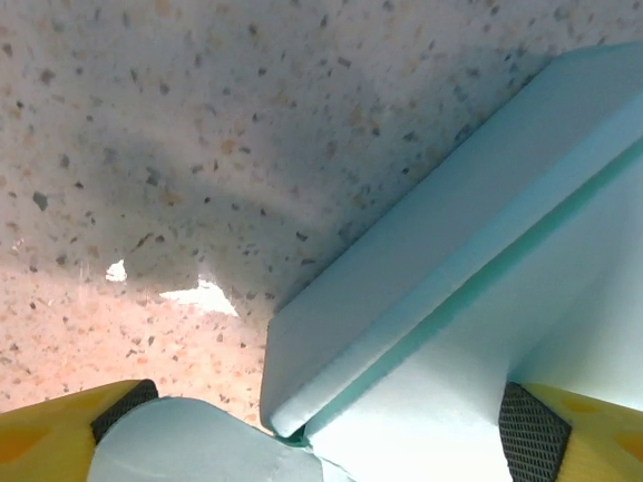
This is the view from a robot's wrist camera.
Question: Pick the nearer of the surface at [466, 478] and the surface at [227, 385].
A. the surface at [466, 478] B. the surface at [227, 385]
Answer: A. the surface at [466, 478]

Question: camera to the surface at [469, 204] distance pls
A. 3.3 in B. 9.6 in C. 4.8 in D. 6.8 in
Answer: A. 3.3 in

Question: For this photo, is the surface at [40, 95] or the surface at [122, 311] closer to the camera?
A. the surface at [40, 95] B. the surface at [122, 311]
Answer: A. the surface at [40, 95]

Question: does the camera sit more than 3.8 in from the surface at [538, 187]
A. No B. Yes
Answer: A. No

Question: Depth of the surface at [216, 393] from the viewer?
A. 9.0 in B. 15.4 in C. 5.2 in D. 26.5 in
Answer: C. 5.2 in

